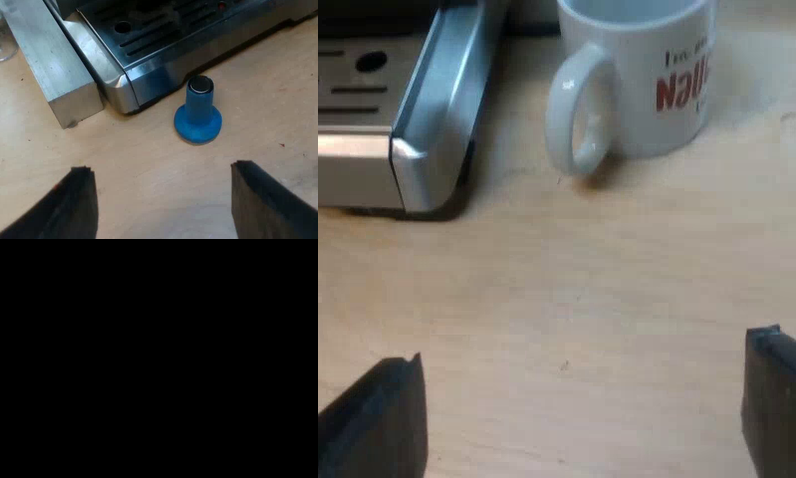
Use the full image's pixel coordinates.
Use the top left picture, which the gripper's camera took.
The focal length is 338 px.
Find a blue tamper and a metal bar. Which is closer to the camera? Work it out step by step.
Blue tamper: at (199, 111), depth ~ 32.4 cm
Metal bar: at (44, 55), depth ~ 37.2 cm
Comparison: 32.4 < 37.2
Closer: blue tamper
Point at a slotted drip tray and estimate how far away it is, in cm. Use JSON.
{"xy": [195, 21], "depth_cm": 37.8}
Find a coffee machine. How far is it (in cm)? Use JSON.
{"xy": [156, 72], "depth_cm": 35.2}
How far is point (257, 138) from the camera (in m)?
0.354
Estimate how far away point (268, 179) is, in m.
0.100
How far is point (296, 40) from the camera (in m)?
0.428
